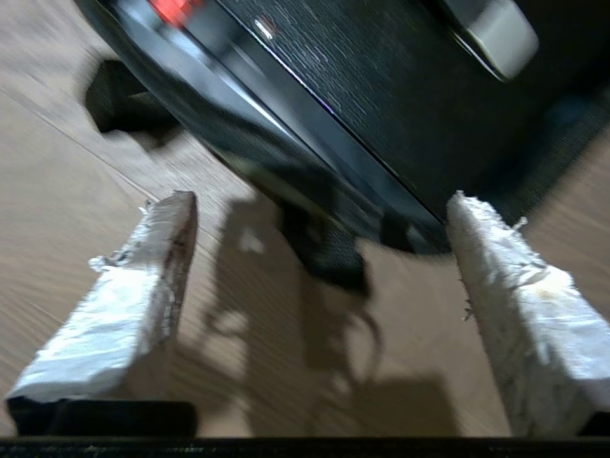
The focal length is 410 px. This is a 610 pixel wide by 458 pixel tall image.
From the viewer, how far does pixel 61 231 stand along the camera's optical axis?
32.7 cm

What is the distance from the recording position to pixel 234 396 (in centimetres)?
36.6

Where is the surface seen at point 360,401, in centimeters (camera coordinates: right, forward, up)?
(5.2, 38.5, -16.1)

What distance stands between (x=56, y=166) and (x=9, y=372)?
18.0 cm

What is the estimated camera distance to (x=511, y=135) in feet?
0.702

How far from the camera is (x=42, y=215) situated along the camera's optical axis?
32.4 centimetres

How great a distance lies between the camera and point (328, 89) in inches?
7.84

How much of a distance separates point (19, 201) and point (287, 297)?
233 mm

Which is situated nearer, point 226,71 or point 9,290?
point 226,71

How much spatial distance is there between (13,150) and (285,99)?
0.250 m

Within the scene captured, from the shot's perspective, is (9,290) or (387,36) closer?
(387,36)

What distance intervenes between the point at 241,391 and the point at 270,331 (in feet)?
0.205

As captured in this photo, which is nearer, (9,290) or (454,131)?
(454,131)

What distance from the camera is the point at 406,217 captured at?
21.6cm

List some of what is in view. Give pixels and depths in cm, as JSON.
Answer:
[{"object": "case", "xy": [377, 83], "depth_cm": 20.0}]

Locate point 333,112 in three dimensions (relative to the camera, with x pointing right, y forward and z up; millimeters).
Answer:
(14, 201, 57)

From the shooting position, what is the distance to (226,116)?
195 mm

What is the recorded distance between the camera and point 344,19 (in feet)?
0.636
